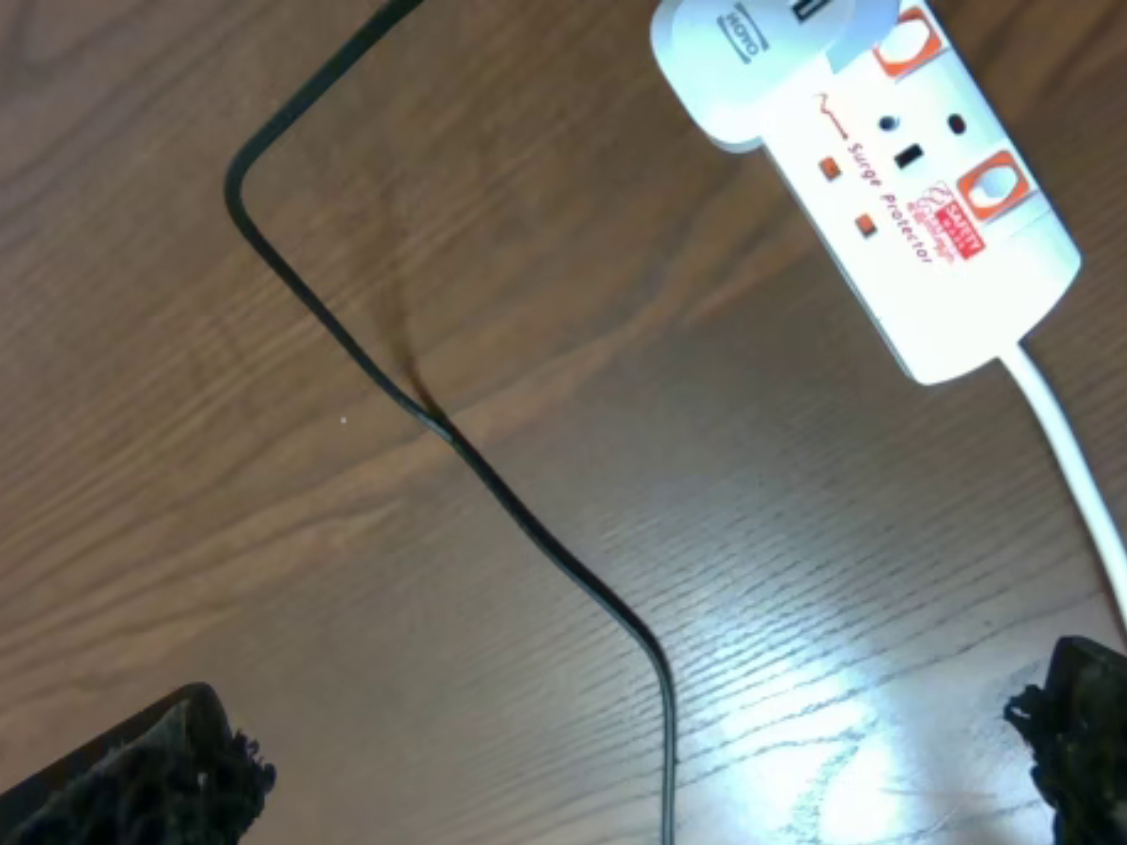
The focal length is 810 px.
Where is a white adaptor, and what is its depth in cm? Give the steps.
Position in the image: (890, 100)
Edge pixels: (804, 203), (964, 68)
Size in the image = sqrt((964 - 804)**2 + (203 - 68)**2) = 209 px
Actual size ~ 6.4 cm
Distance from the camera = focal length * actual size / size in the image = 810 * 6.4 / 209 = 24.8 cm
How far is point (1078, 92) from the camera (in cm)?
26.7
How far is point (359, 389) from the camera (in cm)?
33.6
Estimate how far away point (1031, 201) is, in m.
0.255
